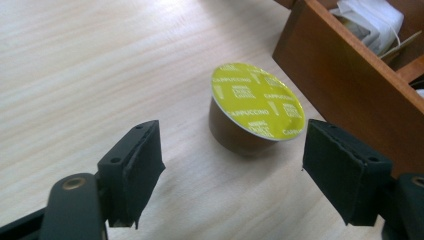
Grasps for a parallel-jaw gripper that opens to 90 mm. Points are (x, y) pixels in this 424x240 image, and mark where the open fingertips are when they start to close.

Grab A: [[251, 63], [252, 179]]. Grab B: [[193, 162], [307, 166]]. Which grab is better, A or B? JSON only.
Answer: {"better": "A", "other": "slips"}

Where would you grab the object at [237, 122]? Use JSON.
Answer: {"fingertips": [[194, 85], [305, 142]]}

